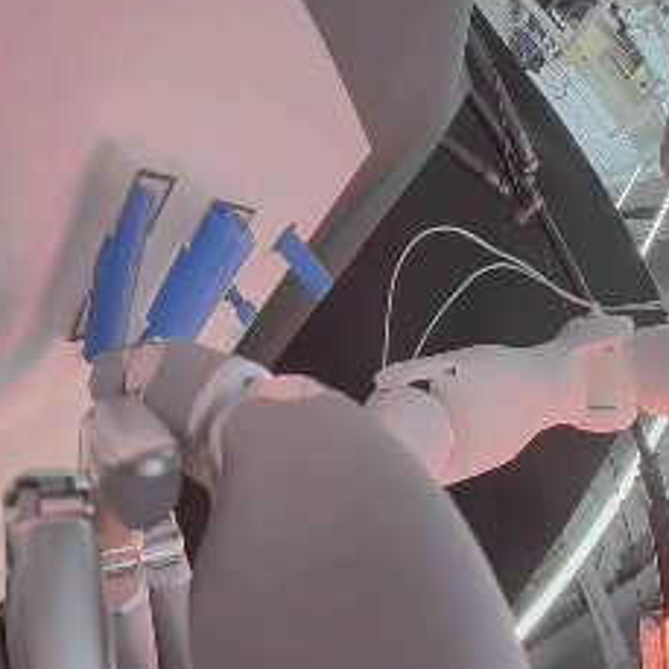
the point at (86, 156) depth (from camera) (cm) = 9.1
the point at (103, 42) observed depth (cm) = 7.6
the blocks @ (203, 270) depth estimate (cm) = 14.0
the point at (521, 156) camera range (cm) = 68.7
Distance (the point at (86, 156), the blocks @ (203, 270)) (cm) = 5.6
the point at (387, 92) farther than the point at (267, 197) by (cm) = 6.9
